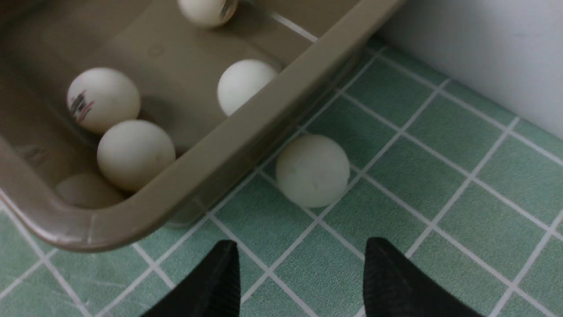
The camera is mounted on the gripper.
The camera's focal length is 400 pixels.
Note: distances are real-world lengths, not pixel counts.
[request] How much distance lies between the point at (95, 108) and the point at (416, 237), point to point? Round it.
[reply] 21 cm.
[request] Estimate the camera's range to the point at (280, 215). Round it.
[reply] 24 cm.
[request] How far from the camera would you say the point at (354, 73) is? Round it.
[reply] 30 cm.
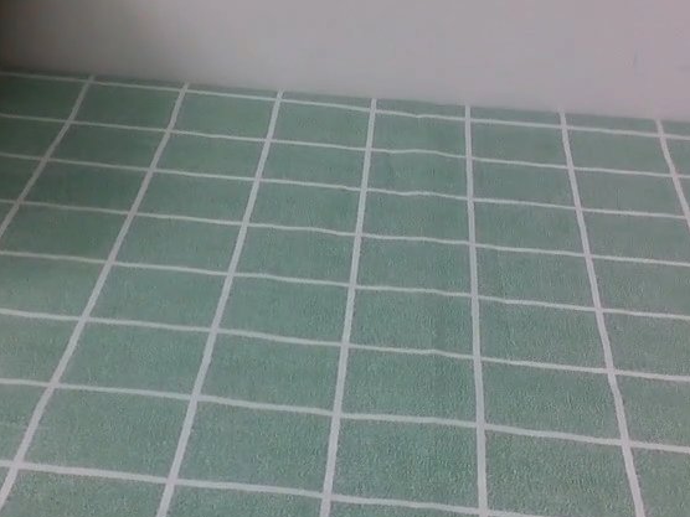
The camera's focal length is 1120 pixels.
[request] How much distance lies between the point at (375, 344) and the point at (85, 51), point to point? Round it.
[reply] 28 cm.
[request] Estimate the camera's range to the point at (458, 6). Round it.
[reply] 57 cm.
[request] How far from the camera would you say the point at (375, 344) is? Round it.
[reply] 41 cm.
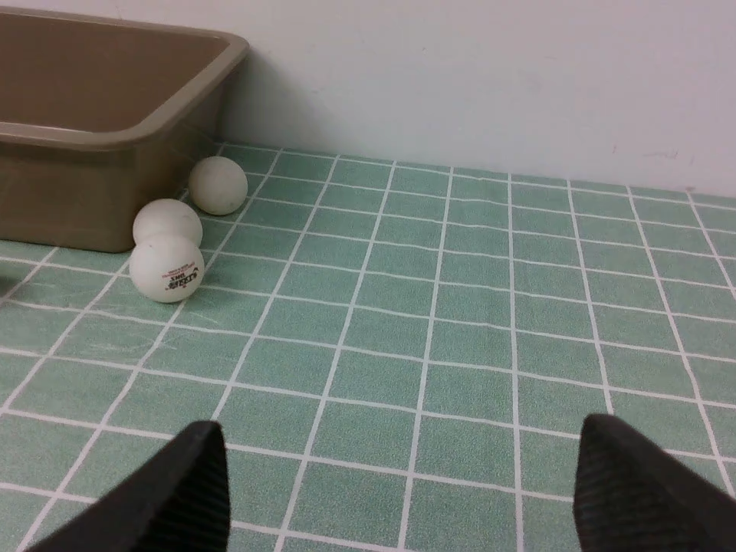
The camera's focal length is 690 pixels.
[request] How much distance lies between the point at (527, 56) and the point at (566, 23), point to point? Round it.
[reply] 4 cm.
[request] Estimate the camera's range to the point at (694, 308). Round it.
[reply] 44 cm.
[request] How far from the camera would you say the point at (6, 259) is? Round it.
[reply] 44 cm.
